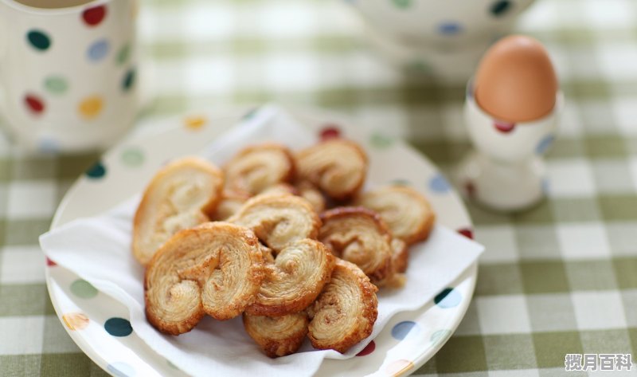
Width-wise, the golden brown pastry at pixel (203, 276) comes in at 6 centimeters.
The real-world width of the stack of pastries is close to 14 centimeters.
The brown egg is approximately 4 centimeters in width.
